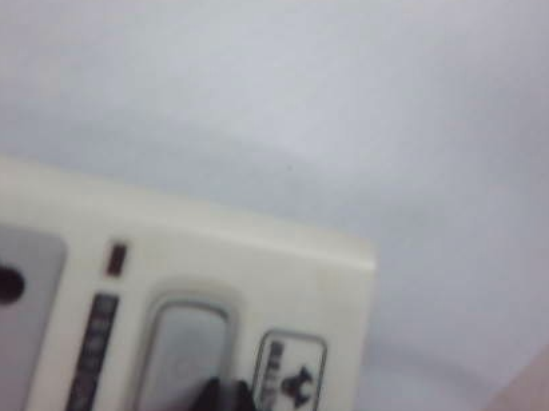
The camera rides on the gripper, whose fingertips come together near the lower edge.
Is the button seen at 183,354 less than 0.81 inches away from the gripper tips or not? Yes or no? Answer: Yes.
